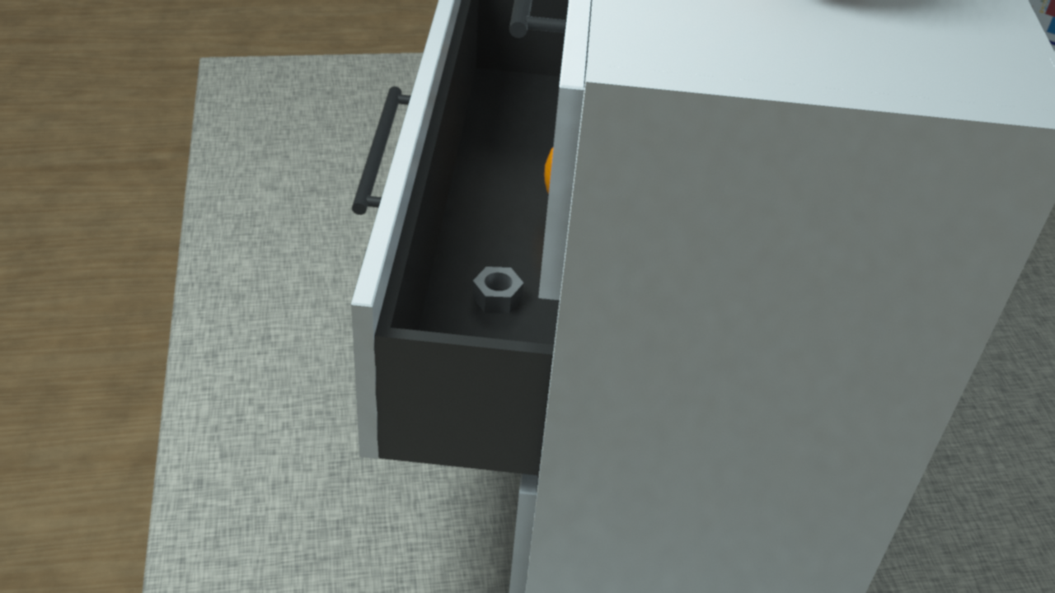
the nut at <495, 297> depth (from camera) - 820 millimetres
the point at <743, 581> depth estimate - 746 millimetres
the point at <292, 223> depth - 1159 millimetres
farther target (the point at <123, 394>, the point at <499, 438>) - the point at <123, 394>
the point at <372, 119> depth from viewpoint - 1306 millimetres
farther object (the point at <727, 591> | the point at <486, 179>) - the point at <486, 179>
